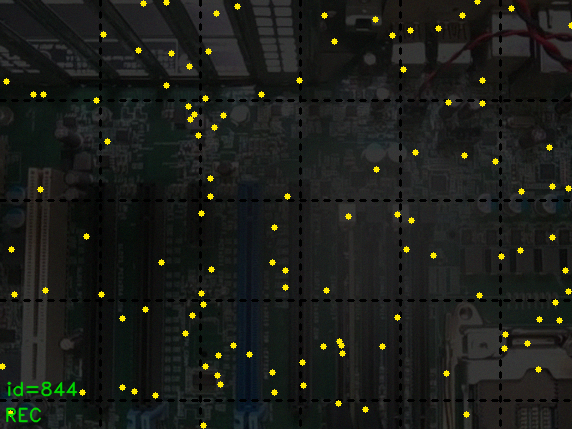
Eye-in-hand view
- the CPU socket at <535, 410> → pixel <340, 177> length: 0.12 m.
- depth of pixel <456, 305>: 0.20 m.
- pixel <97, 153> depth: 0.21 m.
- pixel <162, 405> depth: 0.20 m.
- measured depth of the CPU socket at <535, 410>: 0.19 m.
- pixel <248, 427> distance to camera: 0.19 m.
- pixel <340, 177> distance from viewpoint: 0.21 m.
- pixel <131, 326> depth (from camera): 0.20 m.
